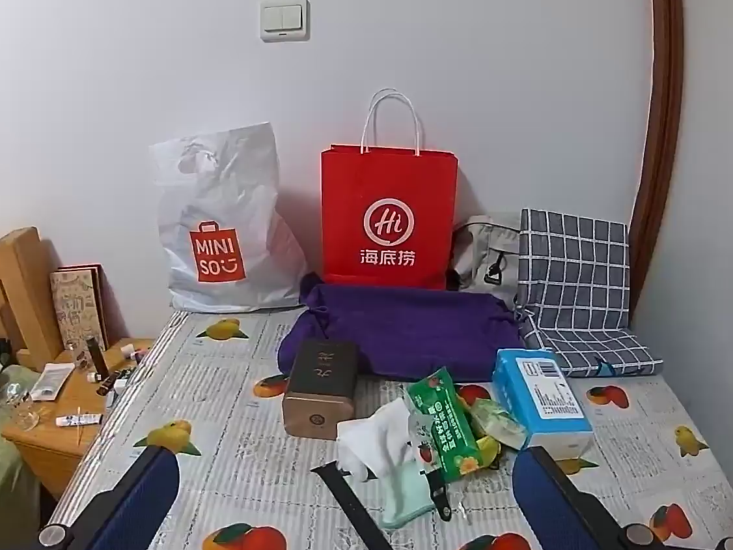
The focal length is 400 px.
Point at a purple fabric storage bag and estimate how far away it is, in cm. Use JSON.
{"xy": [400, 329], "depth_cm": 66.7}
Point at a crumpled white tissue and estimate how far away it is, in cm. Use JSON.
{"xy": [377, 443], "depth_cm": 38.8}
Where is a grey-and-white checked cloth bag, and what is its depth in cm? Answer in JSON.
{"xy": [575, 287], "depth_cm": 64.8}
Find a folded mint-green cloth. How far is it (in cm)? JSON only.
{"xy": [406, 498], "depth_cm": 38.2}
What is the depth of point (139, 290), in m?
0.878
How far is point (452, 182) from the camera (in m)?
0.624
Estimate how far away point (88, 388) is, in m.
0.764
